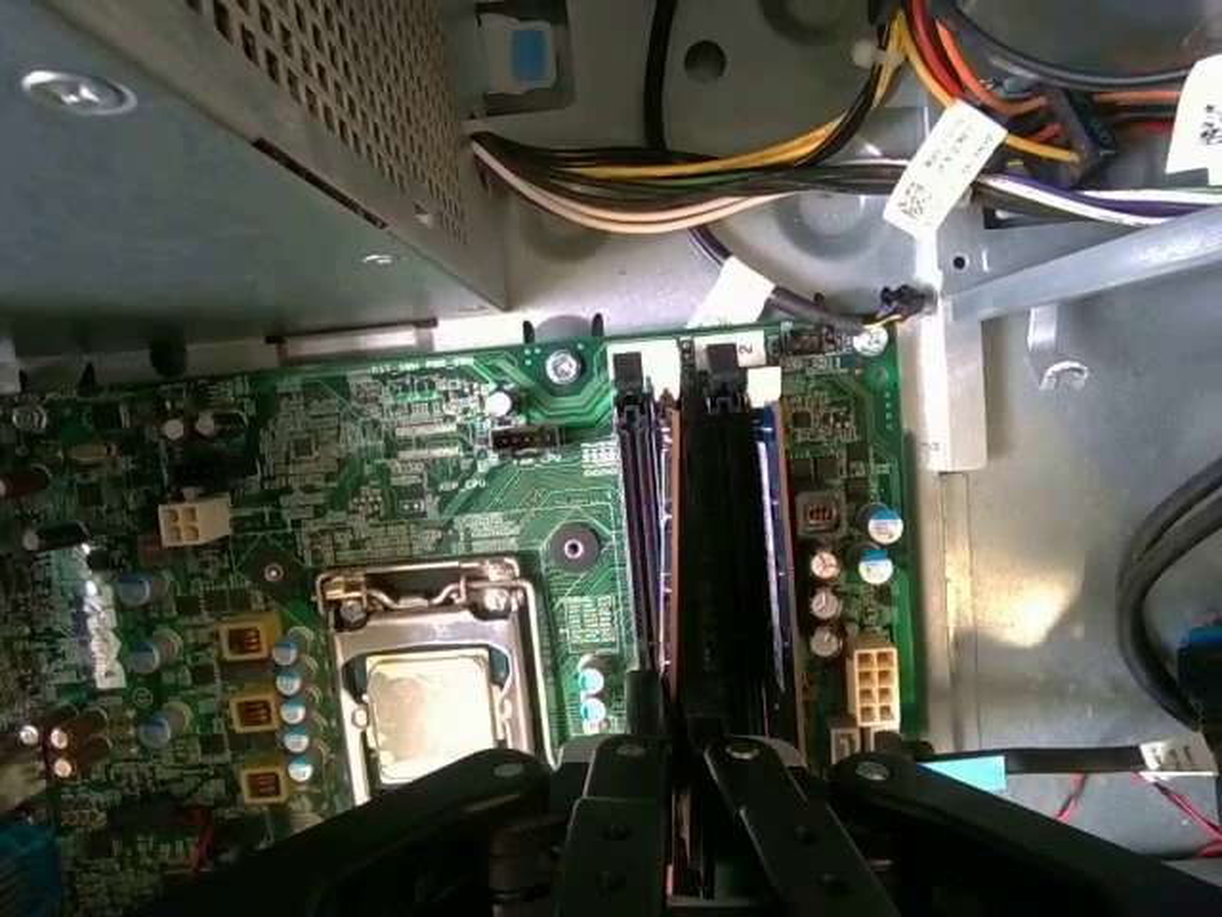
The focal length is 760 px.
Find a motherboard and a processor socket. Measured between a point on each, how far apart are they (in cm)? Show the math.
Motherboard: at (298, 587), depth ~ 18.6 cm
Processor socket: at (434, 640), depth ~ 18.2 cm
Gap in the image plane ~ 3.7 cm
Depth gap = 18.6 - 18.2 = 0.4 cm
Total distance = sqrt(gap in the image plane**2 + depth gap**2) = sqrt(3.7**2 + 0.4**2) = 3.7 cm
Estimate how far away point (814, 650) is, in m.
0.171
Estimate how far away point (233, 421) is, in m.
0.182
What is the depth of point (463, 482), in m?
0.182
